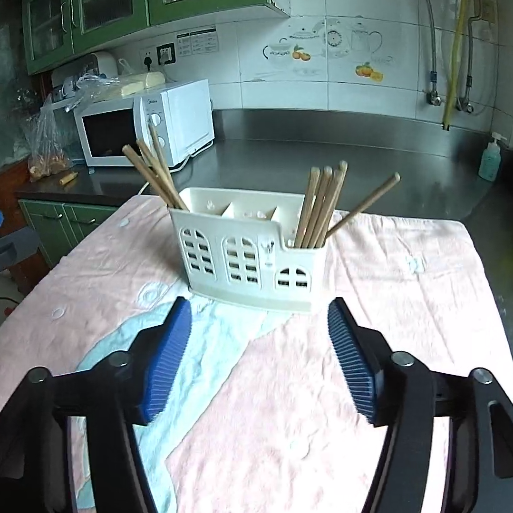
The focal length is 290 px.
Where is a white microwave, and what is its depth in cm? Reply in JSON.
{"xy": [180, 112], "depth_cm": 84.5}
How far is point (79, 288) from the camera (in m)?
0.43
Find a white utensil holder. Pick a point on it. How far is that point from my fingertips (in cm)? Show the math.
Where the fingertips would meet: at (259, 310), depth ≈ 12.9 cm
White utensil holder: at (235, 237), depth ≈ 33.3 cm
Ahead = object depth - fingertip depth = 33.3 - 12.9 = 20.4 cm
Right of the fingertips ≈ -2.5 cm
Down from the fingertips ≈ -2.8 cm
Distance = √(ahead² + right² + down²) = √(20.4² + (-2.5)² + (-2.8)²) = 20.7 cm
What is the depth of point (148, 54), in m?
1.02
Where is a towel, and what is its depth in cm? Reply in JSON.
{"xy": [225, 329], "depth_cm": 36.4}
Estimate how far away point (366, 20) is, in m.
0.76
